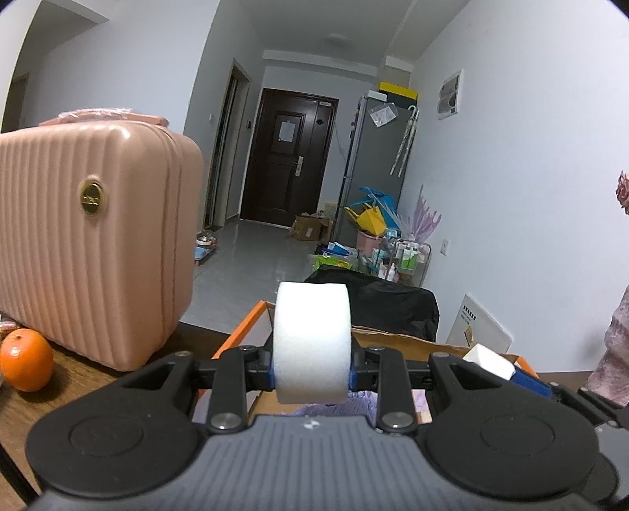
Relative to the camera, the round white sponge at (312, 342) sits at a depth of 109 mm.
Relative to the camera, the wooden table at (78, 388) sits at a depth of 195 mm.
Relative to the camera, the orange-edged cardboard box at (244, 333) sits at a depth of 256 mm.
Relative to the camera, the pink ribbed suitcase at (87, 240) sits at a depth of 183 mm.
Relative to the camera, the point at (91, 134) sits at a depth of 158 mm.
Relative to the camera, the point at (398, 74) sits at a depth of 2848 mm.
